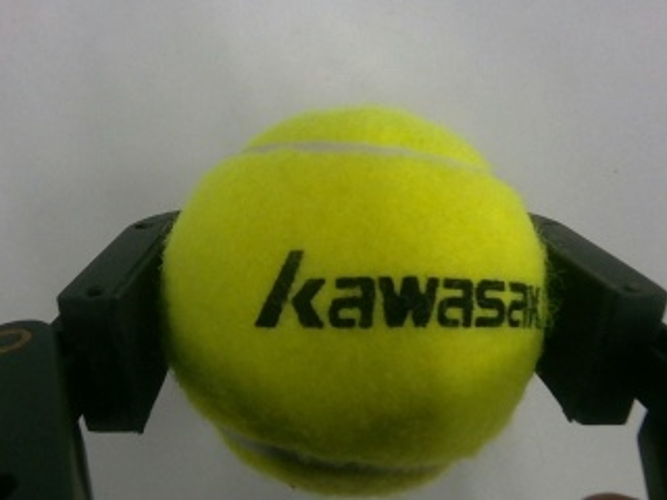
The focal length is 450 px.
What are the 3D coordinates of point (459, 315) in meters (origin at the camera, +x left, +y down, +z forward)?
(-0.018, 0.009, 0.065)

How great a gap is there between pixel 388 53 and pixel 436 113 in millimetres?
20

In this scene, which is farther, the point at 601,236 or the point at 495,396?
the point at 601,236

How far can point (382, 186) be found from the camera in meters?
0.066

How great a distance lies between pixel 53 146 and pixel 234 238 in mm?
76

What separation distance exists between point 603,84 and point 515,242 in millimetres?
78

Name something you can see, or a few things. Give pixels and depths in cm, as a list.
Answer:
- yellow tennis ball [351, 303]: 6.2 cm

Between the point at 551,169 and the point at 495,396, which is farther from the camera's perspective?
the point at 551,169

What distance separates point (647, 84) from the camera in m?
0.124

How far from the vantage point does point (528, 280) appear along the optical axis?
0.073m

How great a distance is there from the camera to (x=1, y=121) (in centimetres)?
11.0

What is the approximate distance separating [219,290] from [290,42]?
0.252 ft

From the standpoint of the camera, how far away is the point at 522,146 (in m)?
0.122

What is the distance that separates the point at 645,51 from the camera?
0.403 ft

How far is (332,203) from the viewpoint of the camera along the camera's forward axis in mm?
65

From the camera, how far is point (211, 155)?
0.115 meters

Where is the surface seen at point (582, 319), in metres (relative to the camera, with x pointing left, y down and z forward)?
(-0.042, 0.012, 0.078)
